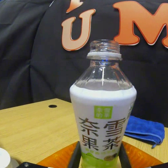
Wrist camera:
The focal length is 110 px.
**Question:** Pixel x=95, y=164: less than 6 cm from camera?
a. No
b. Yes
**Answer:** a. No

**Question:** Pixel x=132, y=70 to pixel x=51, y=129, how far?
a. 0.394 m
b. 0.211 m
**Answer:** a. 0.394 m

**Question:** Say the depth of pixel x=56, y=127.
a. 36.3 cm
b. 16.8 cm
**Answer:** a. 36.3 cm

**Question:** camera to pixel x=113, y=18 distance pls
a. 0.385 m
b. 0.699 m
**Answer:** a. 0.385 m

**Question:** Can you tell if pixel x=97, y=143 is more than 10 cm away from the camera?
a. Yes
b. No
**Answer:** b. No

